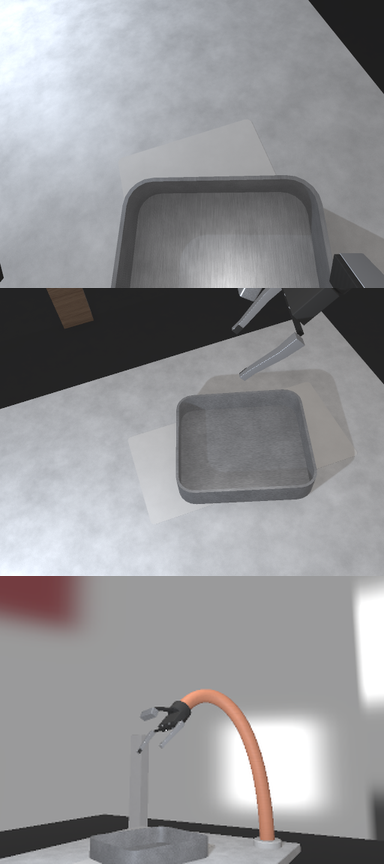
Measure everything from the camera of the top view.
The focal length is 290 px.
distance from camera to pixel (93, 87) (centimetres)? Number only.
53.9
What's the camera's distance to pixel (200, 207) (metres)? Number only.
0.404
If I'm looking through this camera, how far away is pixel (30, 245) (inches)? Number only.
16.3
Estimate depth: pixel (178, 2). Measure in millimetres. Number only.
622
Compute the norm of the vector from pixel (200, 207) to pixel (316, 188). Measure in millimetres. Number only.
162
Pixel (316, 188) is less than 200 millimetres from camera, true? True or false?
False.
